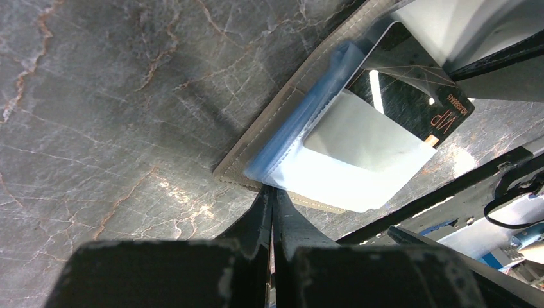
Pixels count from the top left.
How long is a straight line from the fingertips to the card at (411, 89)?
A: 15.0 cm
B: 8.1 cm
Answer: B
